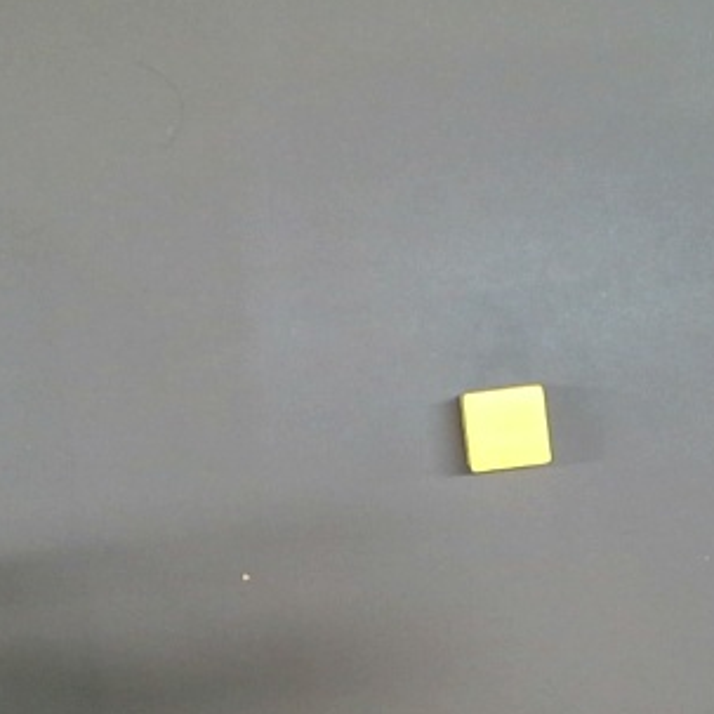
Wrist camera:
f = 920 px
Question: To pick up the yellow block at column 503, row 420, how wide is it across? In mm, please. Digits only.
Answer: 53

